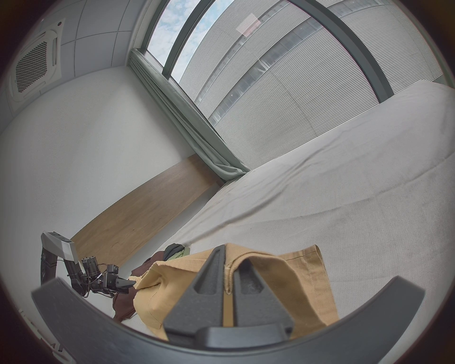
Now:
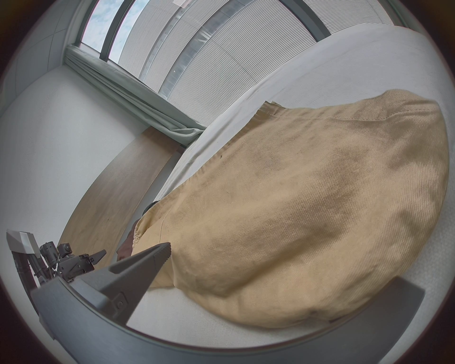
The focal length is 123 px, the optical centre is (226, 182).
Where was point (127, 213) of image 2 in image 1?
[153, 230]
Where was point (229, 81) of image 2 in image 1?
[282, 131]
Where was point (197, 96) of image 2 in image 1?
[247, 138]
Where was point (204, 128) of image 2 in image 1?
[247, 170]
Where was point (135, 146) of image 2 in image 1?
[178, 169]
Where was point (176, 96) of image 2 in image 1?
[227, 132]
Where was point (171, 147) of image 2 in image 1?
[211, 178]
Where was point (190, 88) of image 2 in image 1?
[241, 129]
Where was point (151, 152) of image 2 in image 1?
[191, 178]
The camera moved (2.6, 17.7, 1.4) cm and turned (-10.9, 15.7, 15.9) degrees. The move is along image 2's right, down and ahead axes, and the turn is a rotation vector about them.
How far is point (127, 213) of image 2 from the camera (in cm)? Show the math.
In image 1: (153, 230)
Lens distortion: too large to triangulate
Depth by eye ≈ 71.3 cm
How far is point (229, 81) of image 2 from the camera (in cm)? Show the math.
In image 1: (282, 131)
Lens distortion: too large to triangulate
Depth by eye ≈ 80.3 cm
